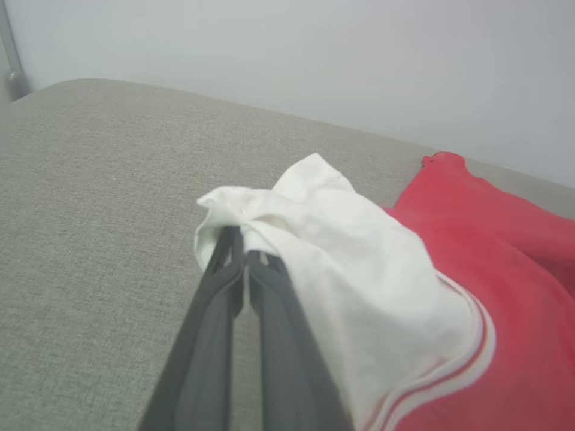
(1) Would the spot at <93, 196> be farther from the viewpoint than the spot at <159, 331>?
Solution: Yes.
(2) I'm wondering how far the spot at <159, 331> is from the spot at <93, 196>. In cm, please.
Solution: roughly 12.7 centimeters
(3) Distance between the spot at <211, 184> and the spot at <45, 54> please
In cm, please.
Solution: Approximately 63.9 centimeters.
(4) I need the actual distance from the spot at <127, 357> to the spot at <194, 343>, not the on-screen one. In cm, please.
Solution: ~12.6 centimeters
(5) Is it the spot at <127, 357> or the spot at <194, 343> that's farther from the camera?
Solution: The spot at <127, 357>.
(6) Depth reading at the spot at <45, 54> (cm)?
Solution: Somewhere near 56.0 centimeters.
